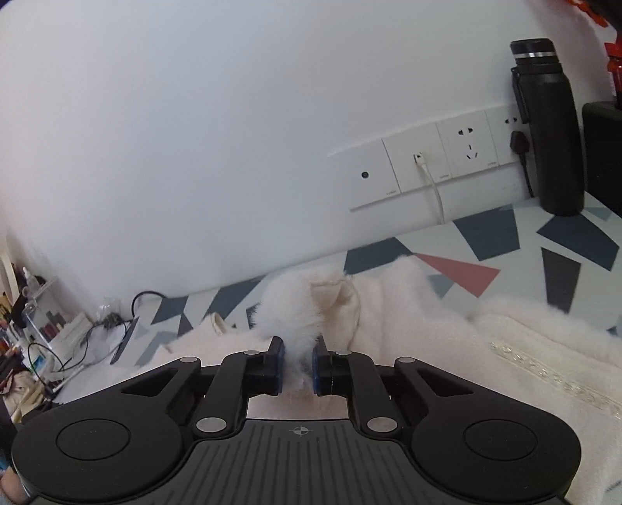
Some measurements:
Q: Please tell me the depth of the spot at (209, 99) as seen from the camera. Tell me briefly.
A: 399 millimeters from the camera.
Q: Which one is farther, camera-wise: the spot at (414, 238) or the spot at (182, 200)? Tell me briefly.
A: I think the spot at (182, 200).
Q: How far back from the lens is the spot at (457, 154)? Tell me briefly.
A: Roughly 362 millimeters from the viewpoint.
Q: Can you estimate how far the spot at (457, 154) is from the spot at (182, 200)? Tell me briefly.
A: ~483 millimeters
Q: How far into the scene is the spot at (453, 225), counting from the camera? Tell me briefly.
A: I'd say 397 millimeters.
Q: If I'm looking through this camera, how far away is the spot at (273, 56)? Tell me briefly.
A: 346 millimeters or so.
